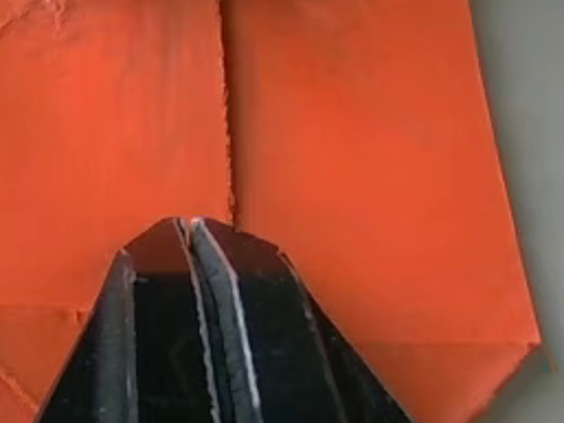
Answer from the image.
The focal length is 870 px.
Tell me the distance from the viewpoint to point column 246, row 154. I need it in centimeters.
11.2 cm
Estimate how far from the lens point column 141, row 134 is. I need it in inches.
4.3 in
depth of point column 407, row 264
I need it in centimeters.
10.9 cm
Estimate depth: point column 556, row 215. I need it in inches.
4.7 in
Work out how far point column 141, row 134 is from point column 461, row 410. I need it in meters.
0.050 m
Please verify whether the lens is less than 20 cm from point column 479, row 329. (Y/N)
Y
